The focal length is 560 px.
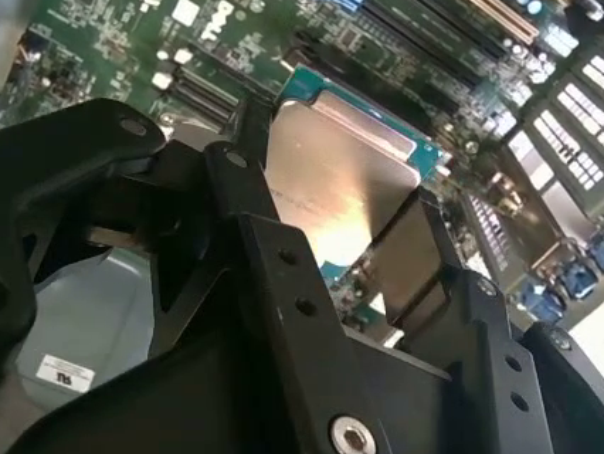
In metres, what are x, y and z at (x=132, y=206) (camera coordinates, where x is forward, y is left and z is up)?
(0.103, 0.031, 0.004)

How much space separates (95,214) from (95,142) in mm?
13

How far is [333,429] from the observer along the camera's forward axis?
64 mm

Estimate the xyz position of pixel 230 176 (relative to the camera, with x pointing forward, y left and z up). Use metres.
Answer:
(0.104, 0.013, 0.009)

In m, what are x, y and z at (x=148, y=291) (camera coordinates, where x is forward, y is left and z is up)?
(0.420, 0.113, -0.047)

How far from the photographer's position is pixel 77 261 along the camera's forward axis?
0.097 m

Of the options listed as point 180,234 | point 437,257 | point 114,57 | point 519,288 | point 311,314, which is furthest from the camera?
point 114,57

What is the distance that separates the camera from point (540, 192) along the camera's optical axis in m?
0.307

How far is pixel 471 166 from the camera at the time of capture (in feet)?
1.225

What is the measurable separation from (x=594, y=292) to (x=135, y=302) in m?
0.294

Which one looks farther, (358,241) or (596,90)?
(596,90)

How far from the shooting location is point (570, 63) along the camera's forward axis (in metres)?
0.330

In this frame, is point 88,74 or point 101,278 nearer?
point 88,74

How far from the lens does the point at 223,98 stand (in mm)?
351

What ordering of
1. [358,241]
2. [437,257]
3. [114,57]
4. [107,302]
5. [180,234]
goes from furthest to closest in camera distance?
1. [107,302]
2. [114,57]
3. [358,241]
4. [437,257]
5. [180,234]

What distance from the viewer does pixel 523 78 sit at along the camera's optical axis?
0.338m

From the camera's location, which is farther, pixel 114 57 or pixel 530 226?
pixel 114 57

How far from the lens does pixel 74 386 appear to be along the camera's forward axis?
33.5 cm

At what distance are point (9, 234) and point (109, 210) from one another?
0.030 m

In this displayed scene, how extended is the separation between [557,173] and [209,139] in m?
0.240

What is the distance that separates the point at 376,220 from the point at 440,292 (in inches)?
1.38

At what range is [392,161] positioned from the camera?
14.1 cm
